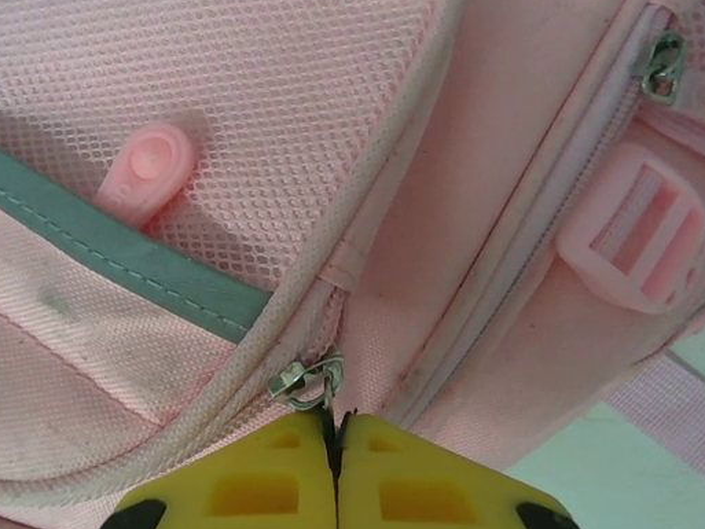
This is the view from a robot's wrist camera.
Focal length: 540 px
> How far does the camera sit from the spot at pixel (110, 242)? Tell me briefly.
Somewhere near 9.4cm.
> distance camera the spot at pixel (315, 264)
Tell me briefly.
About 9.1cm.
> Where along the depth axis is the spot at pixel (232, 396), counting from the camera? Tell me briefly.
The depth is 9.3cm.
